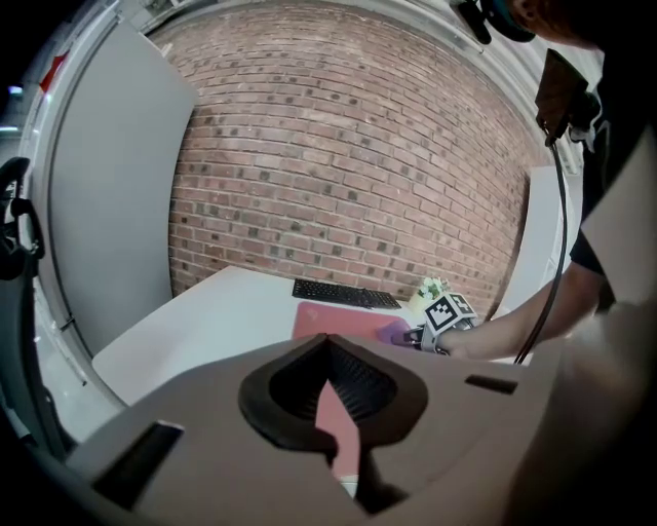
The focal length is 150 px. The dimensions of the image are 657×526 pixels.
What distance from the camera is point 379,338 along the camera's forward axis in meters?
0.391

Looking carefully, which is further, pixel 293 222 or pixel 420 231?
pixel 420 231

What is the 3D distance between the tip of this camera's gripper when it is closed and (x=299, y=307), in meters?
0.385

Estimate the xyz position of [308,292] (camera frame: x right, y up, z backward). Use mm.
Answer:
(-66, -113, -550)

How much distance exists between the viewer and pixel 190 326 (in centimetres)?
26.8

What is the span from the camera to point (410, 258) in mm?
688

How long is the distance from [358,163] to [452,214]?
0.536 m

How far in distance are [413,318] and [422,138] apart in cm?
80.7

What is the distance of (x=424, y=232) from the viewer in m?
0.659

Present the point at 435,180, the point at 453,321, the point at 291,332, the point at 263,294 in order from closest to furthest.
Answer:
the point at 453,321
the point at 291,332
the point at 263,294
the point at 435,180

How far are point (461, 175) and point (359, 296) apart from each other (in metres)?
0.812

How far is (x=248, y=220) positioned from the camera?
0.591 meters

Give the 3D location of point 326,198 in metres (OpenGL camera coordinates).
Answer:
(0.001, 0.248, -0.592)

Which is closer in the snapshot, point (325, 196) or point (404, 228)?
point (325, 196)

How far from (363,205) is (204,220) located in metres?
0.695

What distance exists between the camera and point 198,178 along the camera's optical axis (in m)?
0.517

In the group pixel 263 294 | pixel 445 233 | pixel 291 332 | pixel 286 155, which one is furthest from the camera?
pixel 445 233

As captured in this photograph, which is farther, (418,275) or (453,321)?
(418,275)

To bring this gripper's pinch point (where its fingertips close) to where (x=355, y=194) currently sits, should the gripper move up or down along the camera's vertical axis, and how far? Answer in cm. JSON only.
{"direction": "up", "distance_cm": 32.3}

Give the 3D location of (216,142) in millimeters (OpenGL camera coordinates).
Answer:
(-475, 511, -482)

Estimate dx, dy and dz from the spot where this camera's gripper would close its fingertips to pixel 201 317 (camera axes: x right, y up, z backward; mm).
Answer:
(-312, -86, -195)

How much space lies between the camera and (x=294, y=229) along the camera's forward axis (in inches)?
24.27

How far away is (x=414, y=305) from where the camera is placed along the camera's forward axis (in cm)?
62.2

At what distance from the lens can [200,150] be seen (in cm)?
48.2

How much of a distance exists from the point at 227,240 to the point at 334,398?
674 mm

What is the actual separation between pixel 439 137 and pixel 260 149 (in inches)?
32.77

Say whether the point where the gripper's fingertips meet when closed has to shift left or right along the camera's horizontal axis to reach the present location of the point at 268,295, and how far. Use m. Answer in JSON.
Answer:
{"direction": "left", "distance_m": 0.204}
